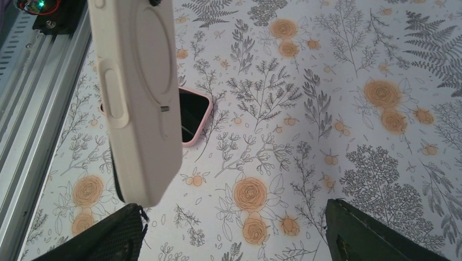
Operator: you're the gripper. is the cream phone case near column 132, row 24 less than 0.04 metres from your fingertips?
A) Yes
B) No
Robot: B) No
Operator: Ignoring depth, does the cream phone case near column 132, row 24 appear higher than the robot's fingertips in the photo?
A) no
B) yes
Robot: B) yes
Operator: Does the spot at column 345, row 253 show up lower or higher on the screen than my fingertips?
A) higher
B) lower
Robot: B) lower
